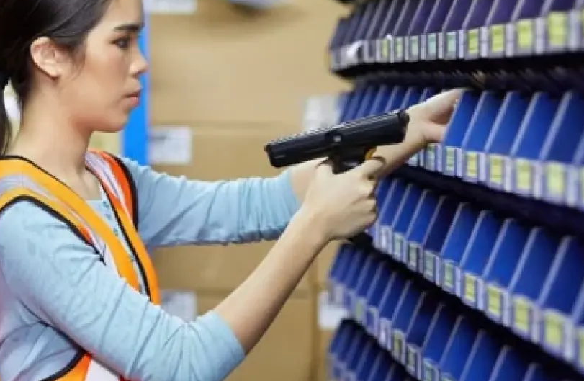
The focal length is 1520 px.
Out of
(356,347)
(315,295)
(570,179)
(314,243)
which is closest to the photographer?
(570,179)

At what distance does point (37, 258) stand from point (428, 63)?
108 centimetres

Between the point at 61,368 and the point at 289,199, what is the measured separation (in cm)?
67

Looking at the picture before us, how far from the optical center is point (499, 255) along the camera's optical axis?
2614 mm

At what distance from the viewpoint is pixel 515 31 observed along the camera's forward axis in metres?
2.47

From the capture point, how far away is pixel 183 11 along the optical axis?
221 inches

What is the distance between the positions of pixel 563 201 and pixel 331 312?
3.43 metres

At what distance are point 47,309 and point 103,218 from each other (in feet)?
0.85

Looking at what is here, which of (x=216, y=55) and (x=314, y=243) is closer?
(x=314, y=243)

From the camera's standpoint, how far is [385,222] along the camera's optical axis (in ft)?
11.4

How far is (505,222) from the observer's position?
8.67ft

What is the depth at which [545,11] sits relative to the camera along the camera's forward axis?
7.65ft

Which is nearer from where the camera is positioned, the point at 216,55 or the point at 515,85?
the point at 515,85

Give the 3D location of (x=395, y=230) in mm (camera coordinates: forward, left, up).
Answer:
(3374, -229, -89)

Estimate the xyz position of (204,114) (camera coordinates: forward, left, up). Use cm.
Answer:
(560, 32, 28)

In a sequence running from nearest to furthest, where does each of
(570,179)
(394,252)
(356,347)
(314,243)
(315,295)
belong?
(570,179), (314,243), (394,252), (356,347), (315,295)

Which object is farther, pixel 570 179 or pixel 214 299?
pixel 214 299

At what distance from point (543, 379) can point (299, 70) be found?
325 centimetres

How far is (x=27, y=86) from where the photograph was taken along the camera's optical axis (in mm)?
2779

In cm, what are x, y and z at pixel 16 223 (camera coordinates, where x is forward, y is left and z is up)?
(254, 46, -6)

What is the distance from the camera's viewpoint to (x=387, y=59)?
3.49 meters

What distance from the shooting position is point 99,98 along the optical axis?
8.89ft

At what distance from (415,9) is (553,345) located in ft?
4.35
